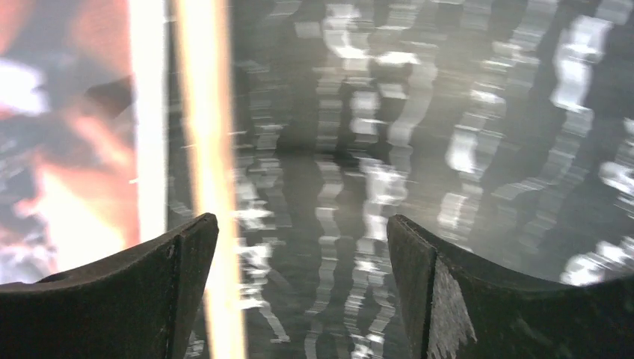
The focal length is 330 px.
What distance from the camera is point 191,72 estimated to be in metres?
0.232

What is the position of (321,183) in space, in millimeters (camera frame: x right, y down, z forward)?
(3, 1, 241)

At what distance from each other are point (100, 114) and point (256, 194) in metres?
0.134

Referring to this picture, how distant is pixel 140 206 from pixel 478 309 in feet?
0.878

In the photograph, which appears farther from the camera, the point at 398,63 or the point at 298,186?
the point at 298,186

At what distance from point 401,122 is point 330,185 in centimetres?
6.7

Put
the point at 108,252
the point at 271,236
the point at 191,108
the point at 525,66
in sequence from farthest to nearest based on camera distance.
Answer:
the point at 108,252, the point at 271,236, the point at 191,108, the point at 525,66

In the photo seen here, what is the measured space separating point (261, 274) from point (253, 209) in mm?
58

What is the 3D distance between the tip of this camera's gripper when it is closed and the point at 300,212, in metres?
0.101

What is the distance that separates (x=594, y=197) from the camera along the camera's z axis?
0.215 meters

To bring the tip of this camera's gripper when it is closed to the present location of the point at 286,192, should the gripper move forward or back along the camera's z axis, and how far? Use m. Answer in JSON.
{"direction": "forward", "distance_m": 0.098}

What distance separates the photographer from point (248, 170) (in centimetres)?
24.7

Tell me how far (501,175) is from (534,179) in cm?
2.2

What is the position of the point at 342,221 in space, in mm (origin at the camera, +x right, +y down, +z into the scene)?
(19, 29, 247)

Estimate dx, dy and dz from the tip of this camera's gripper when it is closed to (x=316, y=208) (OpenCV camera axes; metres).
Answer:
(0.007, 0.002, 0.098)

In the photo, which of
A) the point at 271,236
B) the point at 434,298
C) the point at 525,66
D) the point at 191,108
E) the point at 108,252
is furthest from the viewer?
the point at 108,252

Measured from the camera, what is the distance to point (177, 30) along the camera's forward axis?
0.738 ft

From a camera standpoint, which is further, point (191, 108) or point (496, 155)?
point (191, 108)

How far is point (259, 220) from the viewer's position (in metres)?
0.257

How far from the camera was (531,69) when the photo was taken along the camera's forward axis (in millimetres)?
200

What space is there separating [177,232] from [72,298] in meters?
0.055

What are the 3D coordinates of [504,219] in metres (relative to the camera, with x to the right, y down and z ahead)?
(0.133, 0.026, 0.229)

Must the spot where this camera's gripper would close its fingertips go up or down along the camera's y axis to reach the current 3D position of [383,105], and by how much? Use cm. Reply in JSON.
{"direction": "up", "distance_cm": 7.0}

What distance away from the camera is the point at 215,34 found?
8.74 inches

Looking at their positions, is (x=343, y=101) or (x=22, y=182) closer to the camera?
(x=343, y=101)

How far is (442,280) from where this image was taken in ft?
0.287

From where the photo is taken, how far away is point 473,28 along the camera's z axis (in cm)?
19.9
